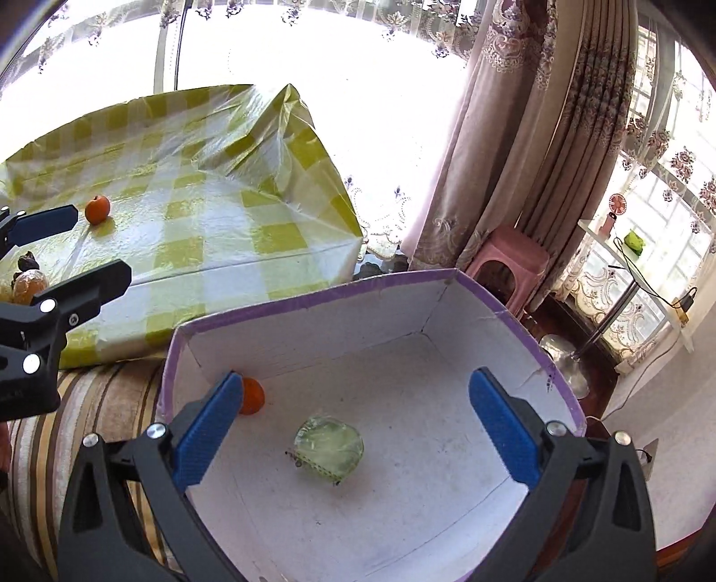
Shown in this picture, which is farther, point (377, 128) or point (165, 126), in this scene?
point (377, 128)

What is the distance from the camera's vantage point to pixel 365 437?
26.1 centimetres

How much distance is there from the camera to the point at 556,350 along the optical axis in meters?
1.200

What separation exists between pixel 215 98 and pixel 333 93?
361 mm

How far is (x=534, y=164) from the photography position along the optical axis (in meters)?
0.941

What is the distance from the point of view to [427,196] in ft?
3.448

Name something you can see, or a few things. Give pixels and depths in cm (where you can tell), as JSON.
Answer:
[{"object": "orange", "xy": [251, 395], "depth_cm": 24.1}, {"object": "wrapped fruit", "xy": [29, 281]}, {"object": "striped cloth", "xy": [93, 403]}]

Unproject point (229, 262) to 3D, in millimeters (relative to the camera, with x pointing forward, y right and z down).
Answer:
(253, -127, -33)

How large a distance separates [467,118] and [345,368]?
926 millimetres

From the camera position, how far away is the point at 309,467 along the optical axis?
0.201 meters

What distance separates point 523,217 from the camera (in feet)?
4.153

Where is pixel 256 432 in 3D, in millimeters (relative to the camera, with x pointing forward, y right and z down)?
(240, -101, 138)

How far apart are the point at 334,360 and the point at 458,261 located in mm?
979

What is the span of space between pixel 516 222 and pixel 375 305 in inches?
54.43

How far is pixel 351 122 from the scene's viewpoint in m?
0.780

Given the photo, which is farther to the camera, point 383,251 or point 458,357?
point 383,251

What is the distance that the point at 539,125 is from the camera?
0.660 metres

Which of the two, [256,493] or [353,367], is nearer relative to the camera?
[256,493]
